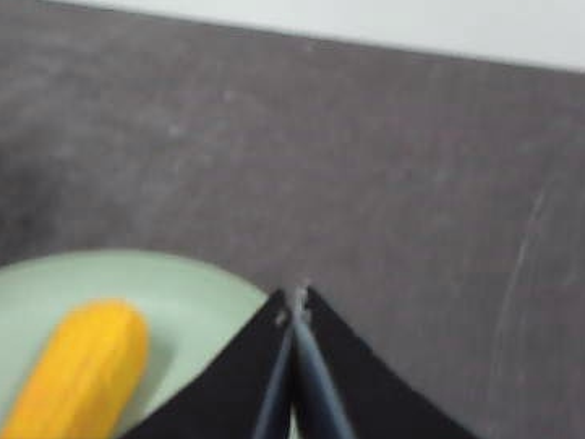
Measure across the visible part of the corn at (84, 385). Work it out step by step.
Real size ≈ 4.2 cm
Opposite edges: (38, 360), (124, 407)
Apparent size = √((124 - 38)² + (407 - 360)²) = 98 px
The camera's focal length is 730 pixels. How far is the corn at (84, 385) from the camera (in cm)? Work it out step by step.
Depth = focal length · real size / apparent size = 730 · 4.2 / 98 = 31.3 cm
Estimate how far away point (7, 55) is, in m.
0.70
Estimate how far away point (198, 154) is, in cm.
55.3
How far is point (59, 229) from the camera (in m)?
0.46
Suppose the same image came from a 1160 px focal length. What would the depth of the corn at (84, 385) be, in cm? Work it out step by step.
Depth = focal length · real size / apparent size = 1160 · 4.2 / 98 = 49.7 cm
